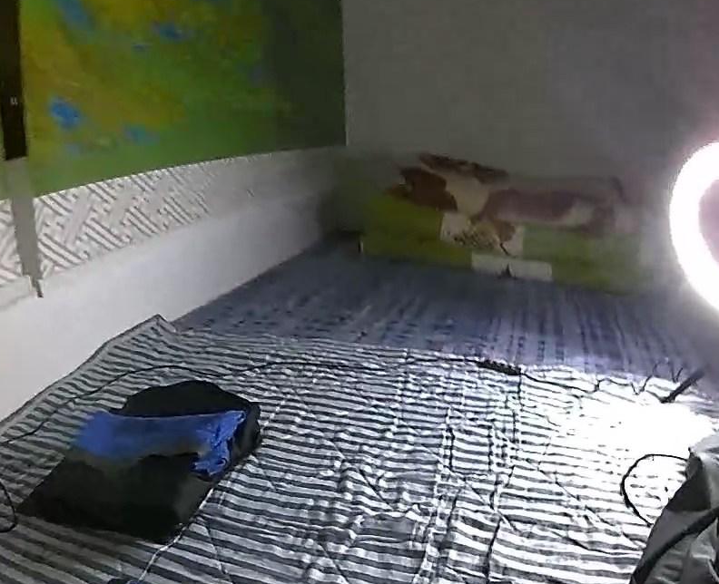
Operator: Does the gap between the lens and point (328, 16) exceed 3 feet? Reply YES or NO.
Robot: YES
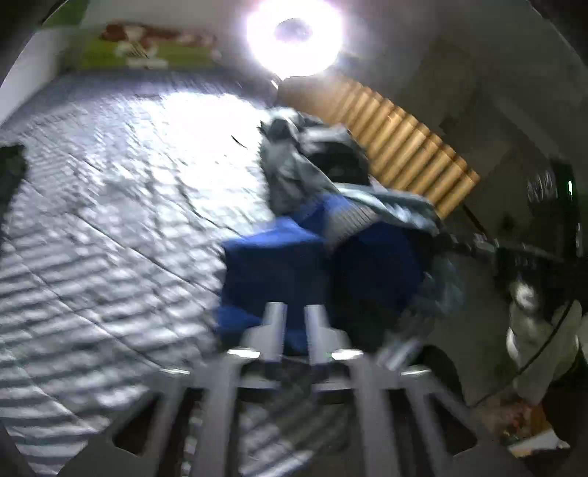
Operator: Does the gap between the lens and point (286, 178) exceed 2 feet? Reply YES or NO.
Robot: NO
